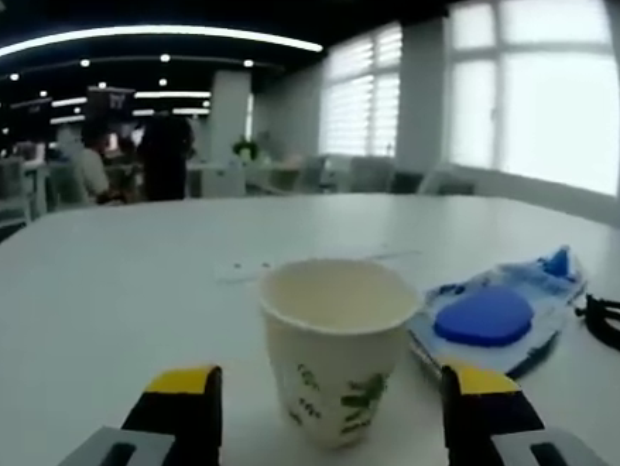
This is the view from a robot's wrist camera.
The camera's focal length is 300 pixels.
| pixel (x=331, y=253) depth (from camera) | 42 centimeters. |
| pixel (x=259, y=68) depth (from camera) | 523 centimeters. |
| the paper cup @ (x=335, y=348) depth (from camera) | 10 centimeters. |
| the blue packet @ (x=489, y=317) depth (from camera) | 21 centimeters. |
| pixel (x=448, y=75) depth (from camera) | 243 centimeters. |
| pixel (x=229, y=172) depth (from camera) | 288 centimeters. |
